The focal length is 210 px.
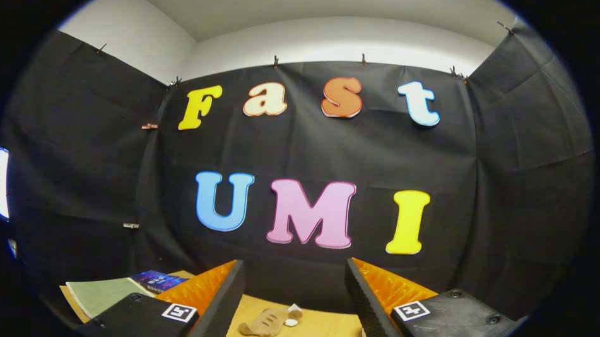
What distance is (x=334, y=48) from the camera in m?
1.039

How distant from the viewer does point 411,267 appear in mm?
677

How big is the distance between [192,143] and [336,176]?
80.1cm

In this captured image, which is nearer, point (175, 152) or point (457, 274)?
point (457, 274)

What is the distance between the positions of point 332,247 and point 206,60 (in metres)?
1.719

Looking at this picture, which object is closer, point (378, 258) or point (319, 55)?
point (378, 258)

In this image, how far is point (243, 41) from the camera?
126.6 cm

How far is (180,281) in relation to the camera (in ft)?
2.081

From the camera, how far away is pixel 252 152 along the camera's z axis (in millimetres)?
920

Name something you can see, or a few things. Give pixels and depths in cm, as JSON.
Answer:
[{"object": "tan shoe", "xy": [268, 323], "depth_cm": 45.7}]

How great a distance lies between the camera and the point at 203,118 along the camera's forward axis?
1.044 metres

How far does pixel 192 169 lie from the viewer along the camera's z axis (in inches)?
39.31

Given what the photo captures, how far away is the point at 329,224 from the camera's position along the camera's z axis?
786mm

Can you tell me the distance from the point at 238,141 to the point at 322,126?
39.8 centimetres

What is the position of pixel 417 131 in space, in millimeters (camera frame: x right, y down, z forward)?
(497, -186, 762)

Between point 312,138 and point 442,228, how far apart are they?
709 millimetres

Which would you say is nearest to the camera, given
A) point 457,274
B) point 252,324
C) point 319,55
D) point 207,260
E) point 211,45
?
point 252,324

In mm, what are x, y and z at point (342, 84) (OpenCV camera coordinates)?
(194, -443, 857)
